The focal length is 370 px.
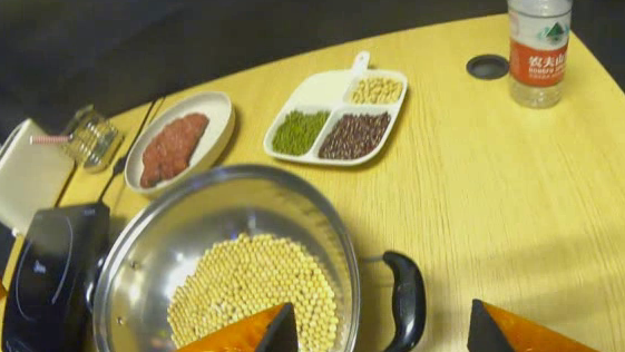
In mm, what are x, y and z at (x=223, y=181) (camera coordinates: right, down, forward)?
(-89, 6, 346)

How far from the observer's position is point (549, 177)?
0.265 m

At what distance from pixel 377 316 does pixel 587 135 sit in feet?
0.908

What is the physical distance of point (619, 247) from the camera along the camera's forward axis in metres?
0.196

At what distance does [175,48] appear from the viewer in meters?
0.613

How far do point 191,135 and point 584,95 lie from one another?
53.3cm

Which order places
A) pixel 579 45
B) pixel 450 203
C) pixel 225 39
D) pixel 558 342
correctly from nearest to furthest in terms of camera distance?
pixel 558 342
pixel 450 203
pixel 579 45
pixel 225 39

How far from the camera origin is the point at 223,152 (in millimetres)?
494

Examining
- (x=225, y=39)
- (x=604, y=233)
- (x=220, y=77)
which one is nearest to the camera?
(x=604, y=233)

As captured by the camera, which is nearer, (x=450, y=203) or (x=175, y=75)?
(x=450, y=203)

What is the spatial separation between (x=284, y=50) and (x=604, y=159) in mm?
528

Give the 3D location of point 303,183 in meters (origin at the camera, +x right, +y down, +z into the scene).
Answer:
(-0.008, 0.007, 0.296)

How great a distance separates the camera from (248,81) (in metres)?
0.605

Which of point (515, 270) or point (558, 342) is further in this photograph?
point (515, 270)

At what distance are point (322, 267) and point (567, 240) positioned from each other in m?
0.210

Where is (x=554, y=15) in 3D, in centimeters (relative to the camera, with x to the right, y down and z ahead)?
(20.4, -16.1, 22.9)

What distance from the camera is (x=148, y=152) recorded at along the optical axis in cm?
53.5

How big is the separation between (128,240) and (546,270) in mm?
395

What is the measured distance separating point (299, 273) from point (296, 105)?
25.2 cm

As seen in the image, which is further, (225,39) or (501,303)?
(225,39)

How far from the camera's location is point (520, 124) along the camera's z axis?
0.316 meters

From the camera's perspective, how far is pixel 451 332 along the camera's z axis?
22.3 cm

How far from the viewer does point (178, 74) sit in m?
0.662
